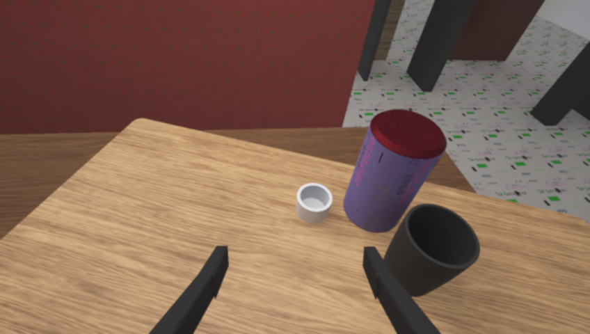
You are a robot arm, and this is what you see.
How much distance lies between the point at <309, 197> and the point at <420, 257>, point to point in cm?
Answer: 14.3 centimeters
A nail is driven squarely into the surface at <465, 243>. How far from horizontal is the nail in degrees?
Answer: 1°
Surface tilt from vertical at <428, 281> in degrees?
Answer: 3°
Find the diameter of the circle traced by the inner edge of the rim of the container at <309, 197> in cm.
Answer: 3.2 centimeters
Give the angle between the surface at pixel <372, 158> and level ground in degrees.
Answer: 90°
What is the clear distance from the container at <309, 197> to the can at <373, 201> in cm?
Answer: 1.7 centimeters
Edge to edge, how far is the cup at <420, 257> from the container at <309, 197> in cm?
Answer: 6.9 centimeters
